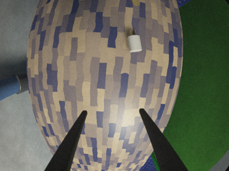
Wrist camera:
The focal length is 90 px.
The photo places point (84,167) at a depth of 36 cm.
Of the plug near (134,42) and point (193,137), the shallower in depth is the plug near (134,42).
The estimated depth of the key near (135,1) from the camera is 19 cm.
